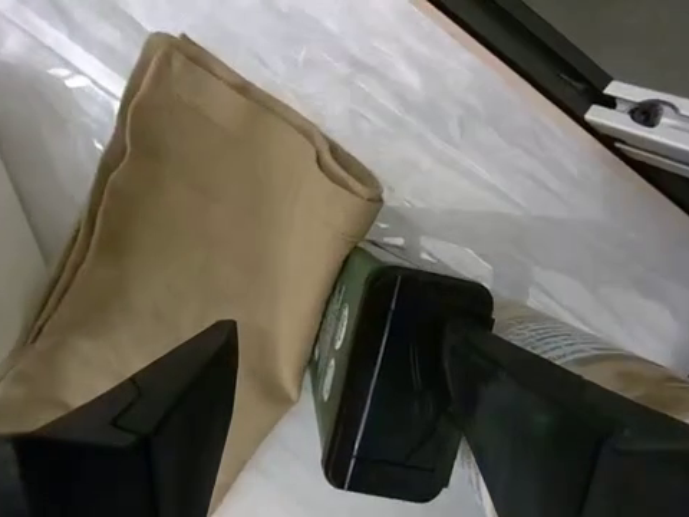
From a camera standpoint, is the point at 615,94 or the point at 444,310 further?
the point at 615,94

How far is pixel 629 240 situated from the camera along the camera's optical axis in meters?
0.211

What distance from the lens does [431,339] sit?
118mm

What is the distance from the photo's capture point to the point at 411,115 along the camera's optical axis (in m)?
0.191

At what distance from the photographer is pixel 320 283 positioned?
0.174 metres

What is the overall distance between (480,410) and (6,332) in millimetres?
143

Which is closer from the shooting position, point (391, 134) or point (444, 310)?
point (444, 310)

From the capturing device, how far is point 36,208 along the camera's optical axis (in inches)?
6.89

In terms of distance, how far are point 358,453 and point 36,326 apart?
5.03 inches

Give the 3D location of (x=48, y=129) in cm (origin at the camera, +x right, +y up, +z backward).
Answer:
(-11.7, 5.1, -17.3)

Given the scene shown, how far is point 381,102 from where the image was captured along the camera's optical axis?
0.618 feet

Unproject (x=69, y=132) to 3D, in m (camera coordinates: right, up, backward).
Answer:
(-0.108, 0.050, -0.174)

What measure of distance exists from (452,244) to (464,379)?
109 mm

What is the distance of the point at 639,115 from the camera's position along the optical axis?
0.641 feet

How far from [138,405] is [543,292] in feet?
0.611

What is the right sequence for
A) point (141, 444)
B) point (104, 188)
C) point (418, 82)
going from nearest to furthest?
point (141, 444) → point (104, 188) → point (418, 82)

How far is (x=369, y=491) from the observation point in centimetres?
12.1
